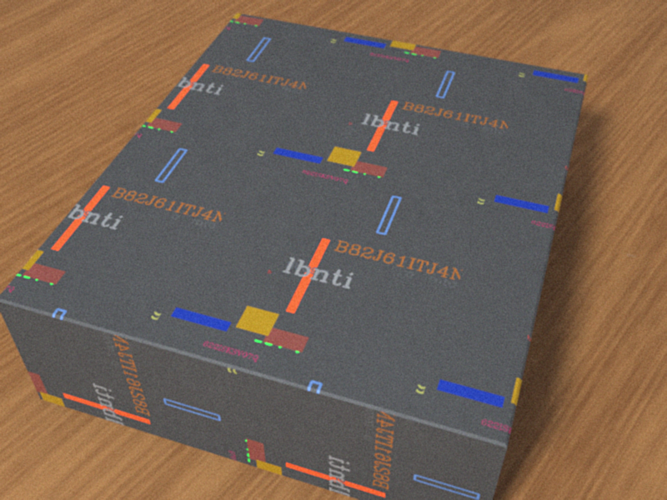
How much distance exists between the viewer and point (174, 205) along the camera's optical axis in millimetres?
298

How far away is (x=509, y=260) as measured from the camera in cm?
27.8

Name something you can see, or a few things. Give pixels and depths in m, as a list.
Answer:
- box [314,261]: 0.278 m

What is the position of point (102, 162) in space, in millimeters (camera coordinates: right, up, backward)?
(-117, 45, -409)

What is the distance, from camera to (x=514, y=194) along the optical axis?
302 mm

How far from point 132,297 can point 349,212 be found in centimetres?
8.3

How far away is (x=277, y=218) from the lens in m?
0.293

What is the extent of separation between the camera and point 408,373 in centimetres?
24.5

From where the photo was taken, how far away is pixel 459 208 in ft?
0.973

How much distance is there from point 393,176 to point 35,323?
0.139 metres

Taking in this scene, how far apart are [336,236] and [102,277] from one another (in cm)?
8.2

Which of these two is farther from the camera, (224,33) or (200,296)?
(224,33)

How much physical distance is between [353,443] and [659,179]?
0.760 ft

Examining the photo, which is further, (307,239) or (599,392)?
(599,392)

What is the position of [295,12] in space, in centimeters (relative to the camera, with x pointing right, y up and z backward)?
(-2.4, 15.2, -51.3)

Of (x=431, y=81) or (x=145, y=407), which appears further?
(x=431, y=81)

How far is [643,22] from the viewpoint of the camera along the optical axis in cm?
50.3

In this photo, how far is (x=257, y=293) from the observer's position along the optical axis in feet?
0.878
